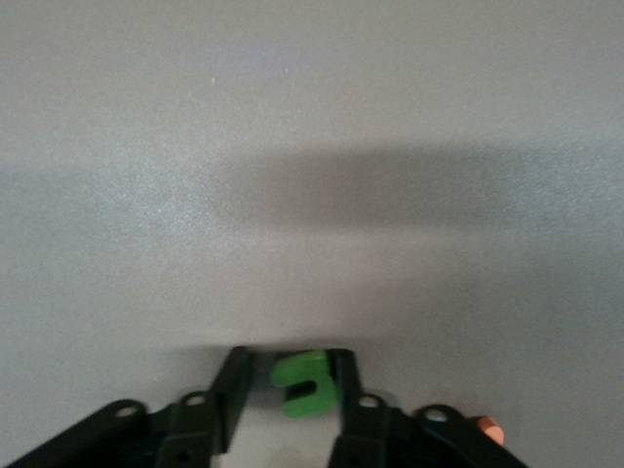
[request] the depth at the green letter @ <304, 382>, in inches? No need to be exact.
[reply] Its depth is about 6 inches.
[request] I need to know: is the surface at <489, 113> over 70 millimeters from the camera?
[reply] Yes
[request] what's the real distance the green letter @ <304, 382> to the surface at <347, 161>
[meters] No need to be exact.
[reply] ~0.09 meters
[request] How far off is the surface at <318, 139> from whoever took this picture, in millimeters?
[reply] It's roughly 144 millimeters from the lens.
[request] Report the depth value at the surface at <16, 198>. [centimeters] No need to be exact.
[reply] 15 centimeters.
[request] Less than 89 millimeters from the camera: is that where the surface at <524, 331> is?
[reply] No
